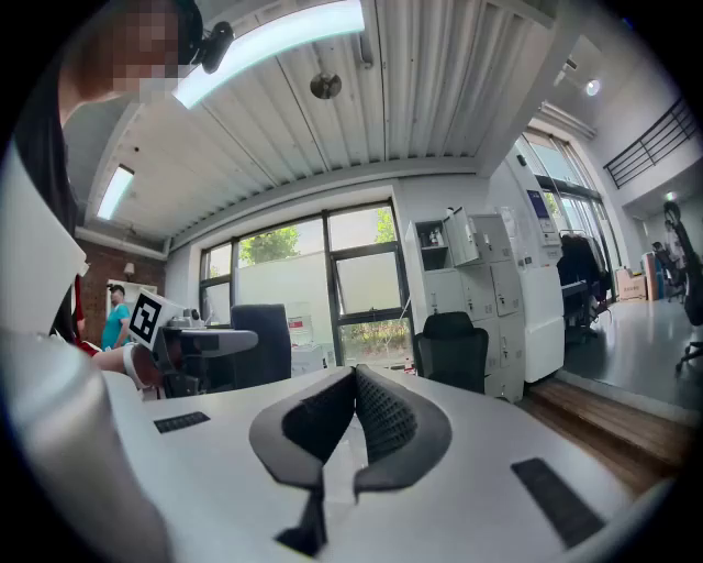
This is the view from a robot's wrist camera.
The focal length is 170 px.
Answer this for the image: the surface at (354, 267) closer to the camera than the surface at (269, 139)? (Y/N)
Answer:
N
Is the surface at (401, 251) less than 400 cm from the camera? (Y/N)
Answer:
Y
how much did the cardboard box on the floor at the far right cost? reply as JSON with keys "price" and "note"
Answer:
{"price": null, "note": "can't tell the price from a photo"}
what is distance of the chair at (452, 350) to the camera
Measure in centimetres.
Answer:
The camera is 104 cm from the chair at (452, 350).
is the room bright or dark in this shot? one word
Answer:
Bright
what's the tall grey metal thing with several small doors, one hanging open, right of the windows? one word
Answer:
Lockers
